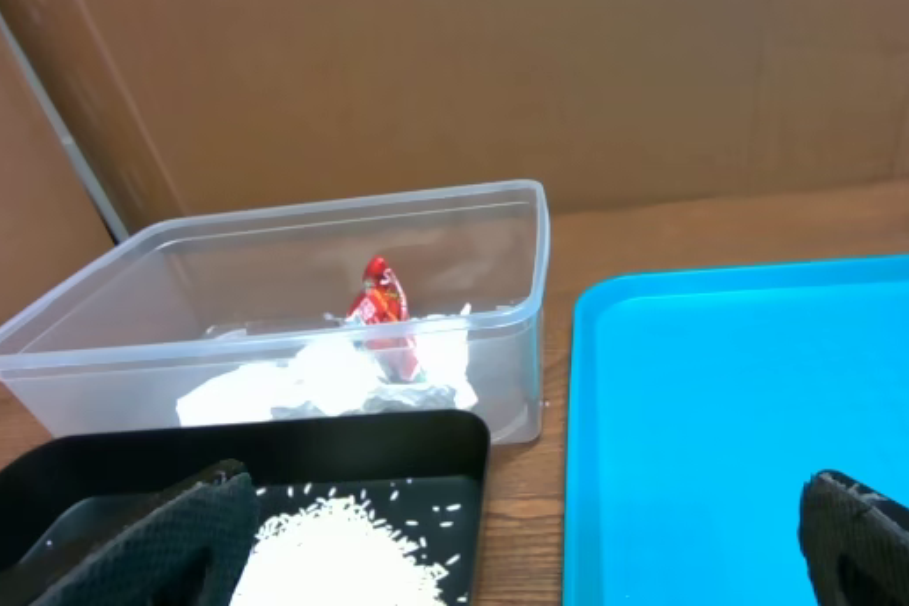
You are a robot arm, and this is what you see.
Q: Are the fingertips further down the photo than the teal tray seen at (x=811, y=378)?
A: yes
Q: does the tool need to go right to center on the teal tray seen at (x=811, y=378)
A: yes
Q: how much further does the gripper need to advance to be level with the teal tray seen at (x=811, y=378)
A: ~21.6 cm
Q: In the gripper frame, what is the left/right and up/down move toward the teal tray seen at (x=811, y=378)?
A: right by 17.0 cm, down by 12.7 cm
